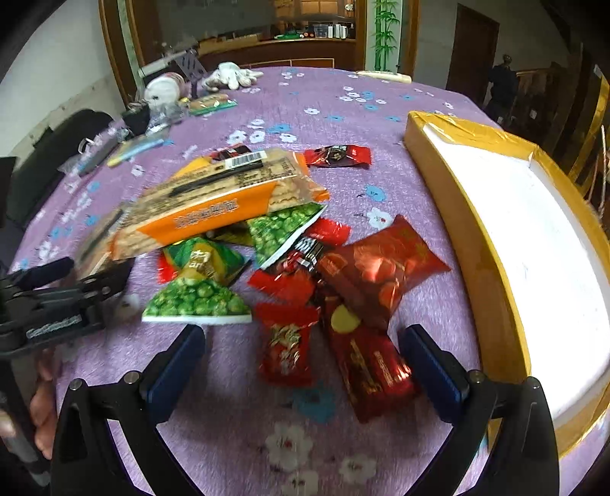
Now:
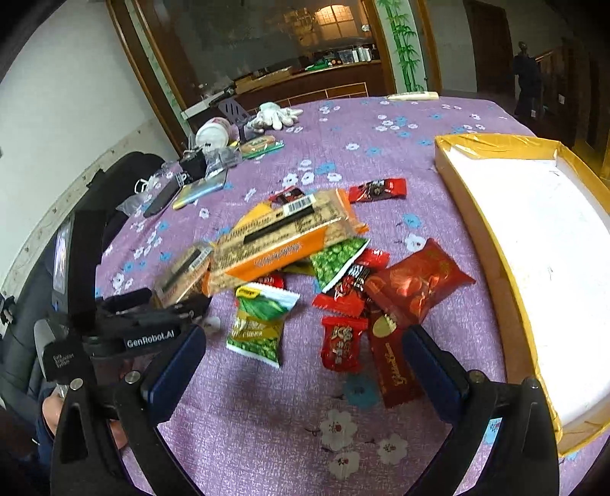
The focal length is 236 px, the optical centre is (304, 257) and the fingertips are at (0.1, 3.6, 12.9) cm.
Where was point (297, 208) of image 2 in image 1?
[243, 162]
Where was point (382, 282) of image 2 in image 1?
[344, 261]
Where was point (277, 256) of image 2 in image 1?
[205, 215]
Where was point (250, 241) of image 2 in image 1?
[177, 194]
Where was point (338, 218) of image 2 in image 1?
[293, 175]
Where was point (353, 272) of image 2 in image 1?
[303, 246]
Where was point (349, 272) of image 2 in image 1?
[296, 246]
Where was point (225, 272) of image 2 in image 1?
[137, 229]
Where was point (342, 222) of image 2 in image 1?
[297, 180]
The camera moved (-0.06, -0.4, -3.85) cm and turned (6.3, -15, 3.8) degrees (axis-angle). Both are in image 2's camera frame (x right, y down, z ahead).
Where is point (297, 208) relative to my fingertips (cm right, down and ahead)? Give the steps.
Same point in image 1: (243, 162)
Lens distortion: too large to triangulate
Depth by eye ≈ 18.6 cm
Right of the camera = (x − centre x) × depth / focal length = (297 − 304) × 18.6 / 236 = -0.6 cm
Down from the camera = (y − centre y) × depth / focal length = (208 − 257) × 18.6 / 236 = -3.9 cm
Offset = (right, down, depth) − fingertips = (-0.6, -3.9, 18.6) − (0.1, 3.6, 12.9) = (-0.7, -7.5, 5.7) cm
Is that point where the fingertips would close? no
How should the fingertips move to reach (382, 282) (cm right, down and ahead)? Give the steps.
Same point in image 1: (344, 261)
Lens distortion: too large to triangulate
Depth by eye ≈ 14.7 cm
Right of the camera ≈ 5.2 cm
Down from the camera ≈ 1.6 cm
Offset = (right, down, depth) − fingertips = (5.2, 1.6, 14.7) − (0.1, 3.6, 12.9) = (5.1, -2.0, 1.8) cm
Is that point where the fingertips would close? no
